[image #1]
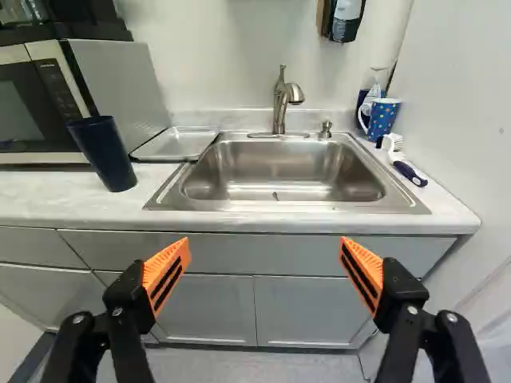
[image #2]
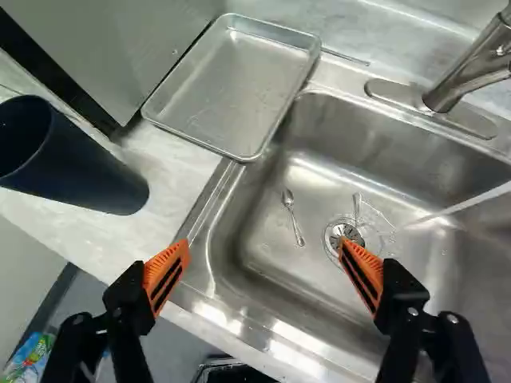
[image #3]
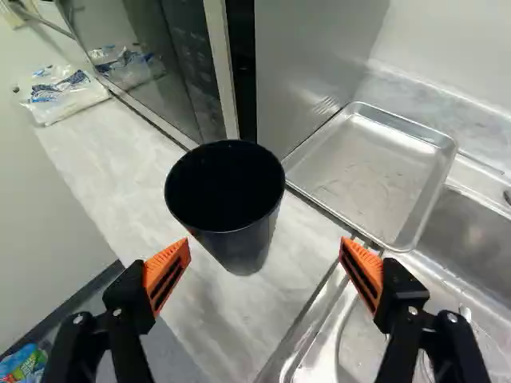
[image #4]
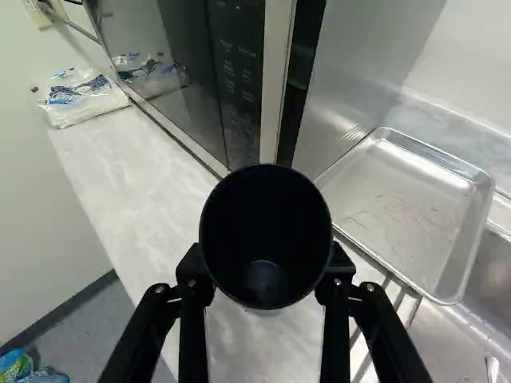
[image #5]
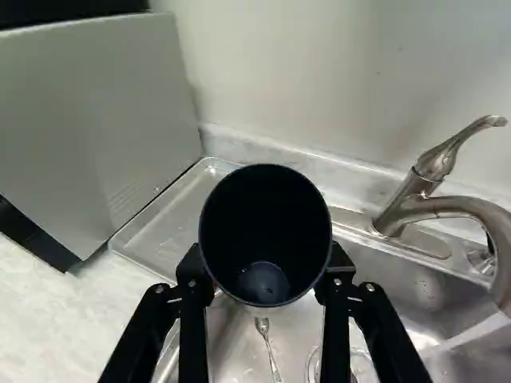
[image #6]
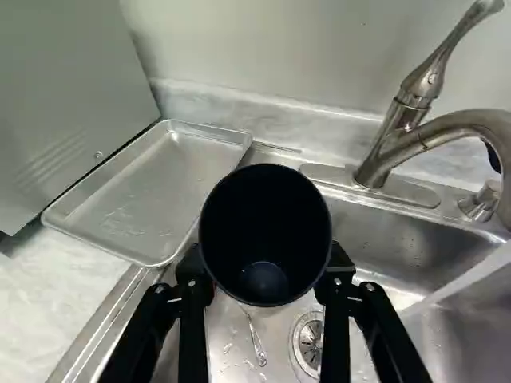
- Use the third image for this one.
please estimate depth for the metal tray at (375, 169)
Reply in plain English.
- Approximately 36.8 centimetres.
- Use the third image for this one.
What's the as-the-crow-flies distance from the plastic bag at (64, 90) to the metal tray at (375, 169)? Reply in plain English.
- They're about 76.0 centimetres apart.
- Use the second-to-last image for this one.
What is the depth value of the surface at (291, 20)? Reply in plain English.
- Roughly 32.0 centimetres from the viewpoint.
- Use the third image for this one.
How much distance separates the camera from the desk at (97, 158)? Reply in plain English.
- It's about 40.5 centimetres away.
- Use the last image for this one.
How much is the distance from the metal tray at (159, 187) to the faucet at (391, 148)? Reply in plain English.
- My estimate is 38.7 centimetres.
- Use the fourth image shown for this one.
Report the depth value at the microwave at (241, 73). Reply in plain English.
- 15.6 centimetres from the camera.
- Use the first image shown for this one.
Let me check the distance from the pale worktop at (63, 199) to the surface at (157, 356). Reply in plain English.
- I'd say 79.0 centimetres.
